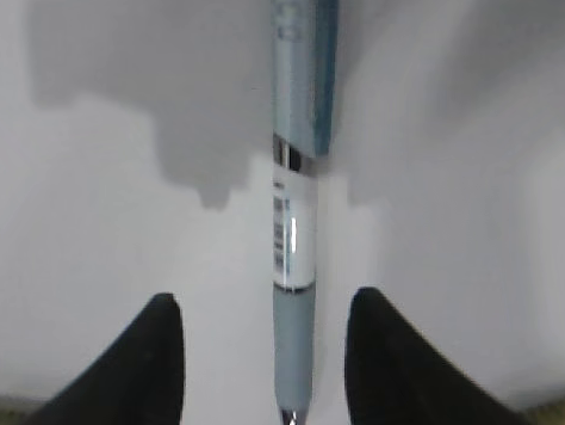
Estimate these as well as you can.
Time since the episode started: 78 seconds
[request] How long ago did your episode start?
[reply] The episode started 78 seconds ago.
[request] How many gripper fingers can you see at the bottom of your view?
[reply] Two
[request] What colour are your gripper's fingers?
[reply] Black
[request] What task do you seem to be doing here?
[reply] Picking up a pen
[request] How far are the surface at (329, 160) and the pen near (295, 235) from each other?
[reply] ~2.2 cm
